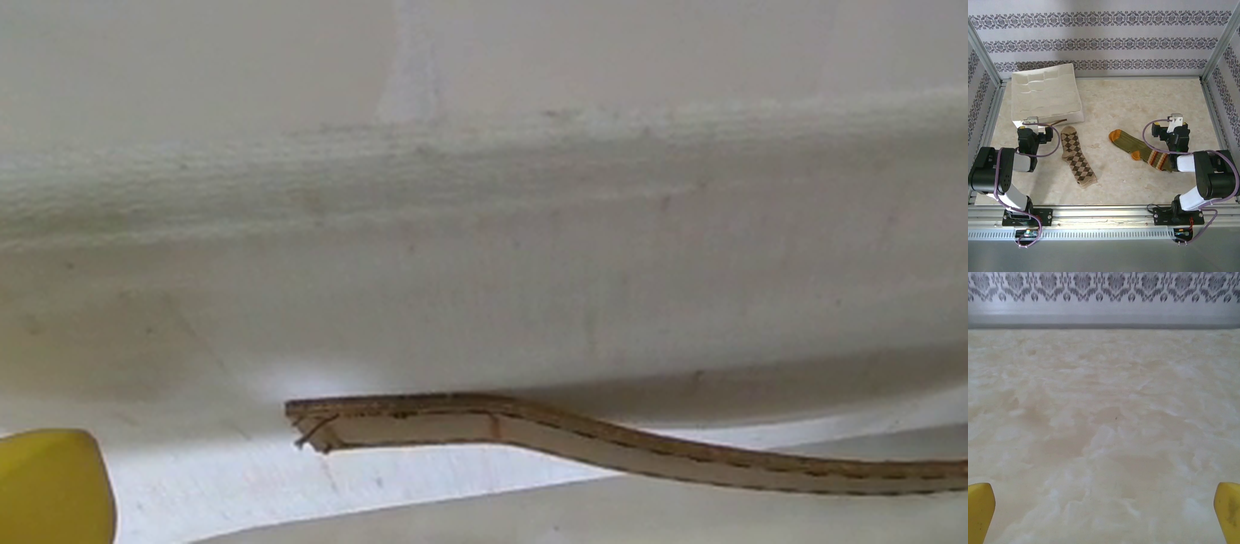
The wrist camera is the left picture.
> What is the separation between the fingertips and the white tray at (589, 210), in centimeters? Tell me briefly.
Something like 3.3 centimetres.
